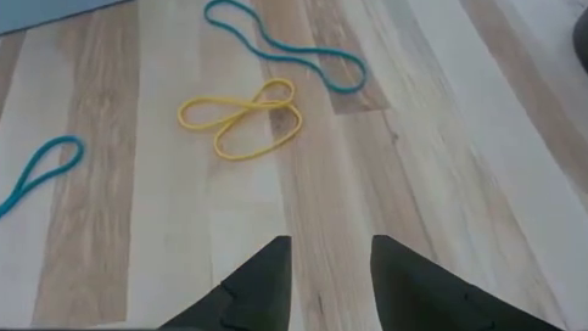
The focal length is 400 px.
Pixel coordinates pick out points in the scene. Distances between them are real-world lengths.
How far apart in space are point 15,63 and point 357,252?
0.919 ft

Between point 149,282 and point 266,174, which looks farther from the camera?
point 266,174

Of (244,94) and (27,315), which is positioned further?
(244,94)

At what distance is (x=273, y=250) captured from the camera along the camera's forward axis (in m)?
0.093

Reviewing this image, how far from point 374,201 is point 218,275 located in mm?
98

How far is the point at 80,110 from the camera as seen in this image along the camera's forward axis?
0.878 feet

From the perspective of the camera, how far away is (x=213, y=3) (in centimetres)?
33.3

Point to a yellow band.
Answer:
[245,119]

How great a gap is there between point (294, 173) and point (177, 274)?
89 mm

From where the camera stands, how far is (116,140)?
0.254 metres

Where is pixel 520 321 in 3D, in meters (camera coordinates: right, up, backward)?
(0.036, -0.025, -0.060)

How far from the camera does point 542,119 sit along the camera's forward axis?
10.53 inches

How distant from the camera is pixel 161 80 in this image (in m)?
0.284

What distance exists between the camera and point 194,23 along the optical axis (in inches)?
12.56

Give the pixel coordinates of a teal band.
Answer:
[286, 50]

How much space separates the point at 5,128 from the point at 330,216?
21.9cm

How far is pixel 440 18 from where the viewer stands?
326 mm

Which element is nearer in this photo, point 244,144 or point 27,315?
point 27,315

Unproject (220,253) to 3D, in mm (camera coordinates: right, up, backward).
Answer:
(-40, -48, -212)
